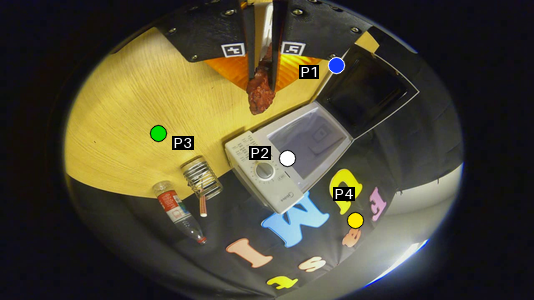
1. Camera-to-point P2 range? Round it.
37 cm.
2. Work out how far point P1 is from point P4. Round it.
115 cm.
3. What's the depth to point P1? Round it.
29 cm.
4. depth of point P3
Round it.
16 cm.
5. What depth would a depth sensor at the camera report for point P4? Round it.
71 cm.
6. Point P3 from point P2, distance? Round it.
31 cm.
